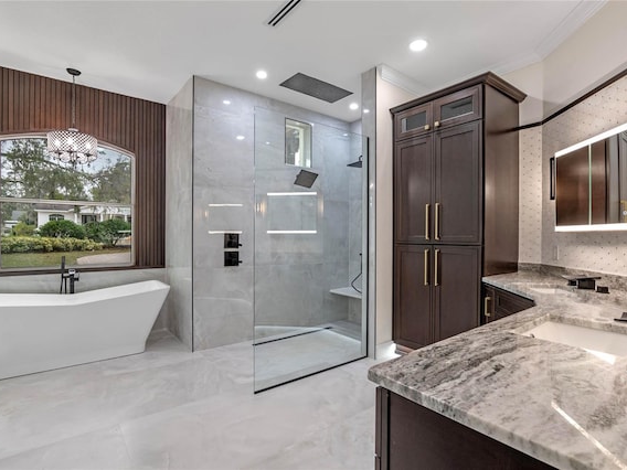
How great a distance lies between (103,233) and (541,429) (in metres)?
4.61

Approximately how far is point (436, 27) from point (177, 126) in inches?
117

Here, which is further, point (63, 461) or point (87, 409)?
point (87, 409)

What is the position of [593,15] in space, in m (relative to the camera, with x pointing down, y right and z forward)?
(-1.58, 2.01, 2.43)

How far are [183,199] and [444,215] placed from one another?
109 inches

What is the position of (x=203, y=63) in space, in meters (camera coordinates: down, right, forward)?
(-1.69, -1.08, 3.41)

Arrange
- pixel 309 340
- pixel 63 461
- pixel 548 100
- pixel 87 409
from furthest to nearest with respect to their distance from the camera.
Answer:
pixel 309 340 → pixel 548 100 → pixel 87 409 → pixel 63 461

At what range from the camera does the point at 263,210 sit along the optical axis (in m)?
3.40

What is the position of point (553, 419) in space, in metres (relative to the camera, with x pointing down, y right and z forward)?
(0.36, 0.47, 0.65)

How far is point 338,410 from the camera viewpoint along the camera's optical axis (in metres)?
2.47

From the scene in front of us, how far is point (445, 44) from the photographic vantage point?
2.95 metres

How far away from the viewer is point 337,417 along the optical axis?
7.79ft

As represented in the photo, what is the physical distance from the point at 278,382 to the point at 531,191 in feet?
9.34

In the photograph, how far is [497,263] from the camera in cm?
294

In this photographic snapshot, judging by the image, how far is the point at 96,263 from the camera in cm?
409

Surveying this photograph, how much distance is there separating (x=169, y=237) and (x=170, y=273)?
1.45 ft

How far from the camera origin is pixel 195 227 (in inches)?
148

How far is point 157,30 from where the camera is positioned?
2.85 metres

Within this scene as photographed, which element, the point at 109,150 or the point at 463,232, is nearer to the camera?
the point at 463,232

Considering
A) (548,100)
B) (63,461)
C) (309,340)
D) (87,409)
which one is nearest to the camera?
(63,461)

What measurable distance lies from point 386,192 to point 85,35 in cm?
302

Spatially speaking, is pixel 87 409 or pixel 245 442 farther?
pixel 87 409

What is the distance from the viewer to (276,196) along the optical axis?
3410mm
